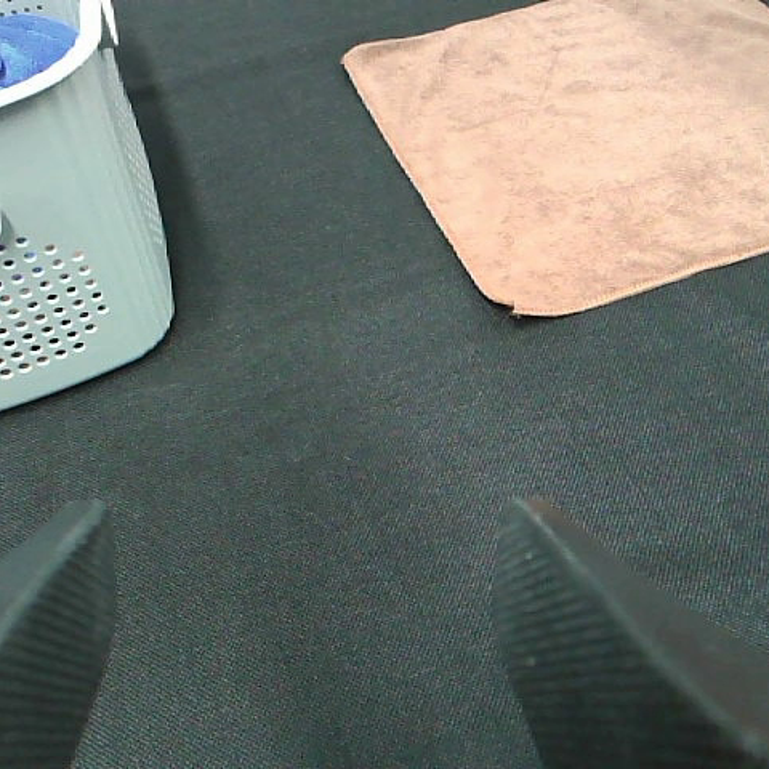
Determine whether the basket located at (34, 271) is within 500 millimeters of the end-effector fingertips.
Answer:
yes
